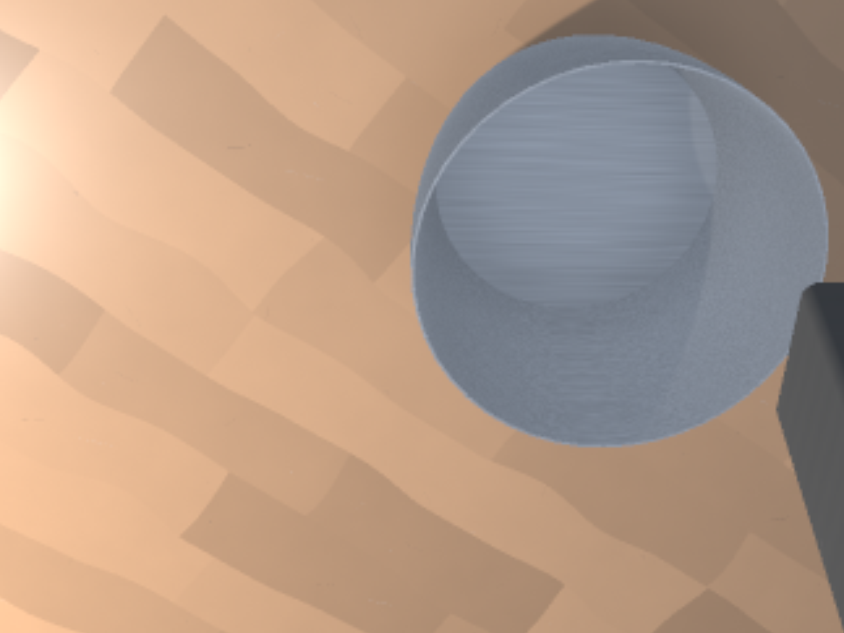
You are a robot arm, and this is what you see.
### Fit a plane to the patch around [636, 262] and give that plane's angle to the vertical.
about 90°

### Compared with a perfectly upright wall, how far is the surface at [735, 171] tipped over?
about 13°

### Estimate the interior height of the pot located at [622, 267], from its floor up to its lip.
about 10.1 centimeters

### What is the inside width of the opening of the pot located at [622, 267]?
about 16.1 centimeters

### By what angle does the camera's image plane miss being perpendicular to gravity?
about 27°

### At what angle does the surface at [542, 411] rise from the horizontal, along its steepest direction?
about 87°

